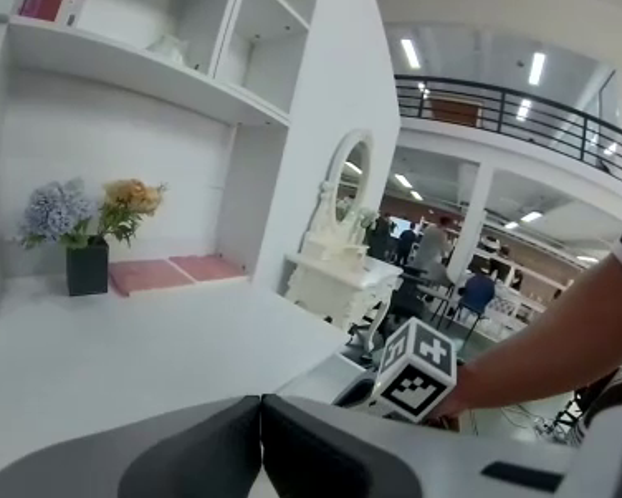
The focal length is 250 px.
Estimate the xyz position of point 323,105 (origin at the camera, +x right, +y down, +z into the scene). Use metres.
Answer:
(0.084, -0.740, 1.228)

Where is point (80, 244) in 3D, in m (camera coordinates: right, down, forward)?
(-0.419, -0.022, 0.340)

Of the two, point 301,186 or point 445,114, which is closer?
point 301,186

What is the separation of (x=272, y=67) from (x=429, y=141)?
373.3cm

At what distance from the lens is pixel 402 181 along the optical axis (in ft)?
17.590

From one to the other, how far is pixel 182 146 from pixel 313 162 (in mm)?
758

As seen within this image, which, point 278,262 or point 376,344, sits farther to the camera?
point 376,344

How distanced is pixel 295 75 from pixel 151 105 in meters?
0.427

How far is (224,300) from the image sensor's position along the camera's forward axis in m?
0.619

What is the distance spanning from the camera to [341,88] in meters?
1.322

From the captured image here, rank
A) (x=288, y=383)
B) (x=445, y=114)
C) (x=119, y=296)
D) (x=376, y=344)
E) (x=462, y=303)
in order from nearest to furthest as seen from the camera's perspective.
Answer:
(x=288, y=383) < (x=119, y=296) < (x=376, y=344) < (x=462, y=303) < (x=445, y=114)

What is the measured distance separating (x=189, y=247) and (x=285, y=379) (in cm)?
61.9

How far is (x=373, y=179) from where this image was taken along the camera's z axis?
2.025 m

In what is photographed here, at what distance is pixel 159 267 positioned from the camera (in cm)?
65.1

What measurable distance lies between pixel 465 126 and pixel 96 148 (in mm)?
4454

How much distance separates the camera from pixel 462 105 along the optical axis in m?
3.647

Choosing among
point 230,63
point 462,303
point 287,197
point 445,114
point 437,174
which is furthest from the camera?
point 437,174

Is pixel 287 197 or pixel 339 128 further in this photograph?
pixel 339 128

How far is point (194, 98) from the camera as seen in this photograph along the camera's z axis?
1.864 feet

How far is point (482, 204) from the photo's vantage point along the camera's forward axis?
3410 mm

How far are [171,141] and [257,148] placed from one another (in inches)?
10.73

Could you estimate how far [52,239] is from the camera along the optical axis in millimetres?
275

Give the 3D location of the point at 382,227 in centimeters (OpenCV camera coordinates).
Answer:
(64.9, -19.8, 227.5)
